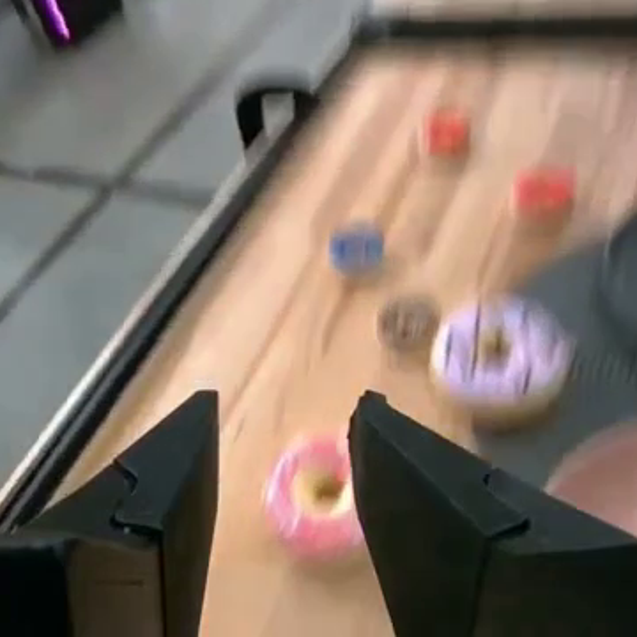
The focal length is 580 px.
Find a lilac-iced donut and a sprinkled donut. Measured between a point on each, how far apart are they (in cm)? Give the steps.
Lilac-iced donut: pixel (503, 344), depth ≈ 38.0 cm
Sprinkled donut: pixel (310, 498), depth ≈ 35.0 cm
Offset in the image plane ≈ 16.1 cm
Depth offset = 38.0 − 35.0 = 3.0 cm
Distance = √(offset in the image plane² + depth offset²) = √(16.1² + 3.0²) = 16.4 cm
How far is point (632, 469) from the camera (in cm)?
31.6
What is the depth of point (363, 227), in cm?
49.8
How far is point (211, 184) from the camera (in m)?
2.191
